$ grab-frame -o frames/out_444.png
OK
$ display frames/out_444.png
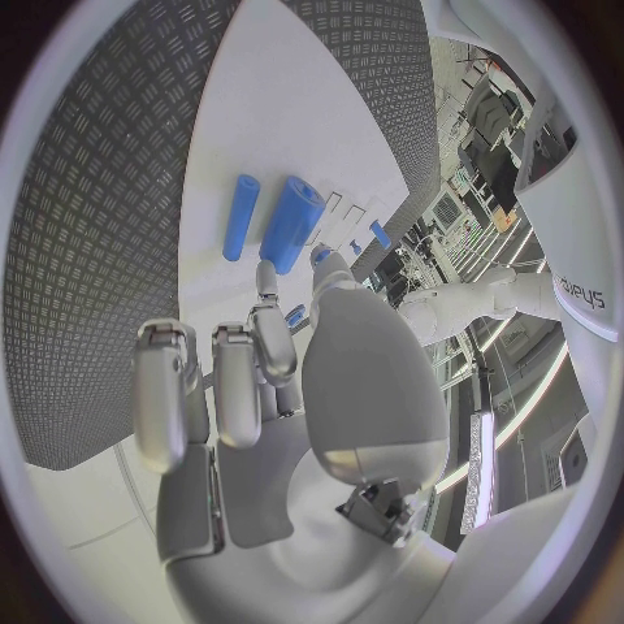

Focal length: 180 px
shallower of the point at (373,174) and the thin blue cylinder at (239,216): The thin blue cylinder at (239,216).
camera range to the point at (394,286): 158.7 cm.
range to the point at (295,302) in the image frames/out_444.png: 34.3 cm.
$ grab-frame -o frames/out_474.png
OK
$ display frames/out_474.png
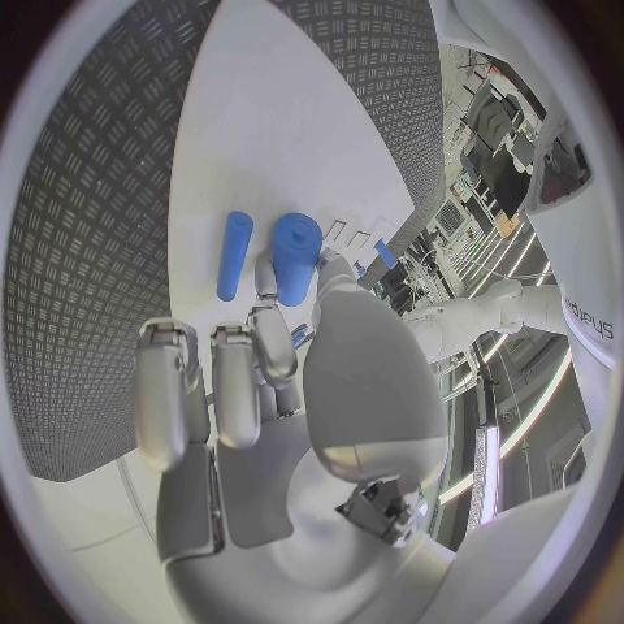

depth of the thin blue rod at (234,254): 8.7 cm.
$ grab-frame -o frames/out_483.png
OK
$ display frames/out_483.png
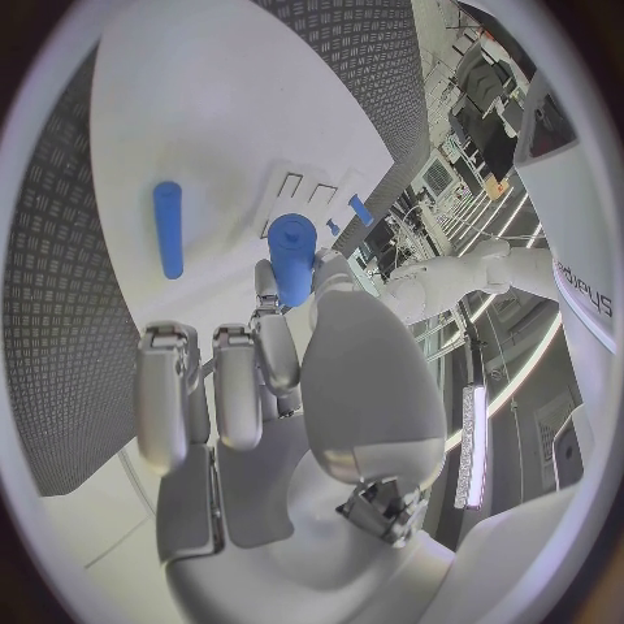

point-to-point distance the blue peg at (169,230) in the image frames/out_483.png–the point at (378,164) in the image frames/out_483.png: 28.8 cm.
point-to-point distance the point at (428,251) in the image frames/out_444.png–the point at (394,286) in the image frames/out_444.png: 98.9 cm.
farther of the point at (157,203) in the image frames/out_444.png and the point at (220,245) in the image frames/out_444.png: The point at (220,245) in the image frames/out_444.png.
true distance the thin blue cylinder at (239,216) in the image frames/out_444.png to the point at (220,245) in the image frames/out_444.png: 3.5 cm.
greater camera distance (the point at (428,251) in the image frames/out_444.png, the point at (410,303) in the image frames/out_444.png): The point at (428,251) in the image frames/out_444.png.
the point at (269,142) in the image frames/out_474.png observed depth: 6.9 cm.
